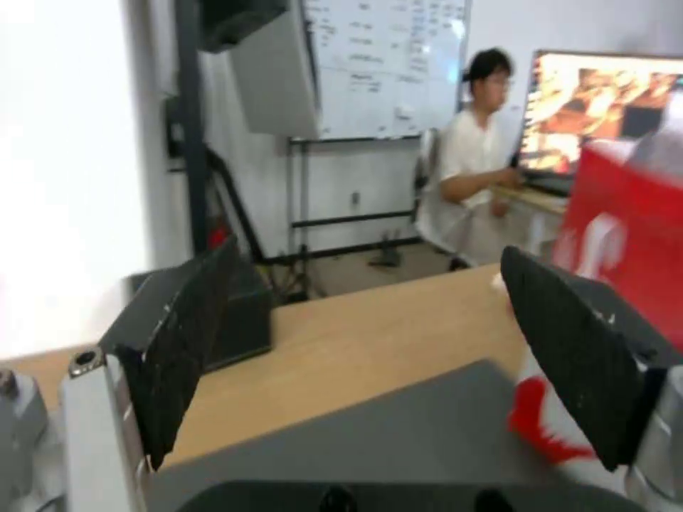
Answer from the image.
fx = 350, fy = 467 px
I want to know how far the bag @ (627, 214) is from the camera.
26.4 cm
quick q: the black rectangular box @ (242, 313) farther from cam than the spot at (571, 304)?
Yes
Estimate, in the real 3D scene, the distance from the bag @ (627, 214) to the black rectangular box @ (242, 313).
46.8 cm
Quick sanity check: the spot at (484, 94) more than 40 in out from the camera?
Yes
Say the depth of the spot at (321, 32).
262.6 cm
